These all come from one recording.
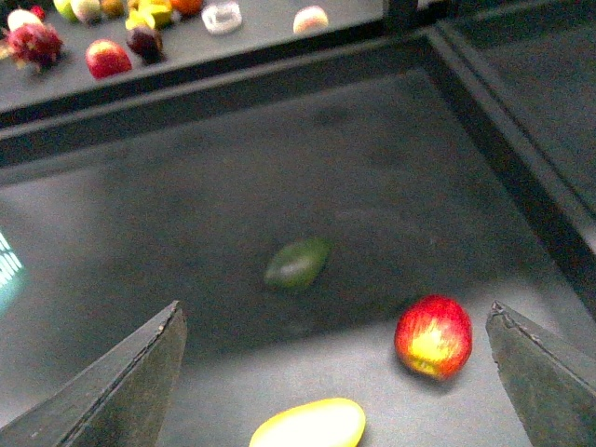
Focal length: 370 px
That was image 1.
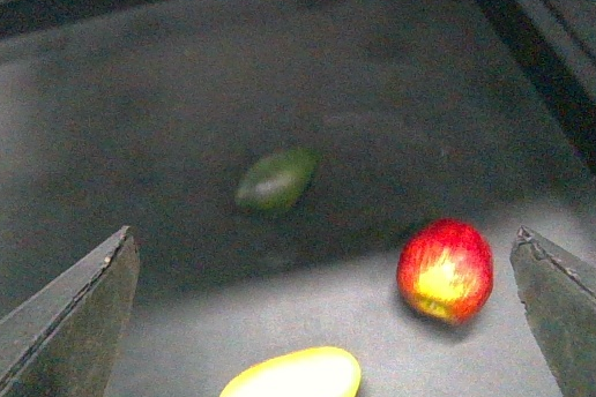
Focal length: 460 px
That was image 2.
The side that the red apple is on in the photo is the right.
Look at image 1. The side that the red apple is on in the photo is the right.
